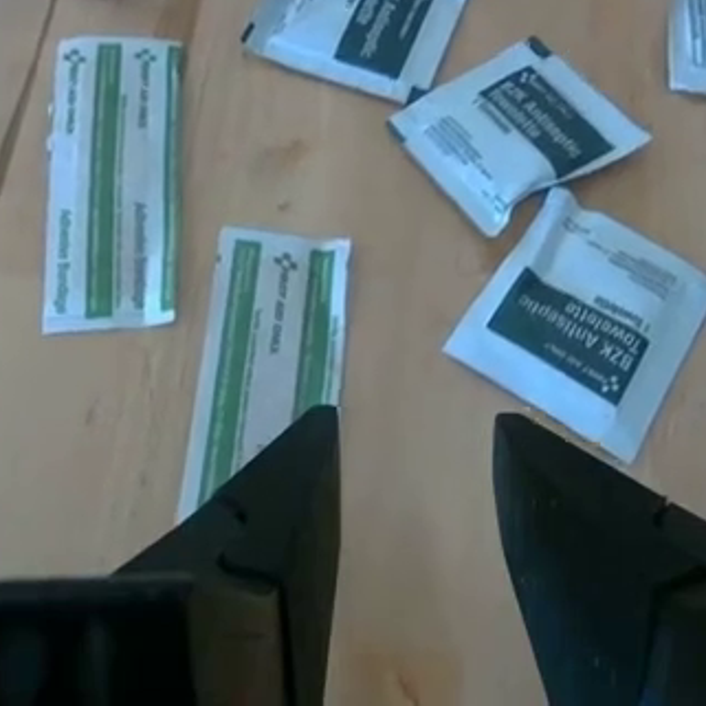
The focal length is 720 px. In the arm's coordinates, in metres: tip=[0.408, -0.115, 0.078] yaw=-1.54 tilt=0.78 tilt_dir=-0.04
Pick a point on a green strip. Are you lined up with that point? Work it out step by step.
Green strip: at (271, 346)
Spot straight below the gripper: (387, 510)
Offset right in the picture ≈ -0.029 m
Offset up in the picture ≈ 0.039 m
Picture right, in the arm's axes = (cos(yaw), sin(yaw)) = (cos(-1.54), sin(-1.54)) = (0.031, -1.000)
Picture up, in the arm's axes = (-sin(yaw), cos(yaw)) = (1.000, 0.031)
Move = offset right × picture right + offset up × picture up = -0.029 × (0.031, -1.000) + 0.039 × (1.000, 0.031) = (0.038, 0.030) m
Target = tip + move = (0.408, -0.115) + (0.038, 0.030) = (0.446, -0.085) m
Length of the move = √(0.038² + 0.030²) = 0.048 m
Lined up (within 0.02 m)? 0.048 ≥ 0.02, so no
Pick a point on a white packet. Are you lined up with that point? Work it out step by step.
White packet: at (586, 320)
Spot straight below the gripper: (387, 510)
Offset right in the picture ≈ 0.050 m
Offset up in the picture ≈ 0.046 m
Picture right, in the arm's axes = (cos(yaw), sin(yaw)) = (cos(-1.54), sin(-1.54)) = (0.031, -1.000)
Picture up, in the arm's axes = (-sin(yaw), cos(yaw)) = (1.000, 0.031)
Move = offset right × picture right + offset up × picture up = 0.050 × (0.031, -1.000) + 0.046 × (1.000, 0.031) = (0.048, -0.049) m
Target = tip + move = (0.408, -0.115) + (0.048, -0.049) = (0.456, -0.164) m
Length of the move = √(0.048² + (-0.049)²) = 0.069 m
Lined up (within 0.02 m)? 0.069 ≥ 0.02, so no
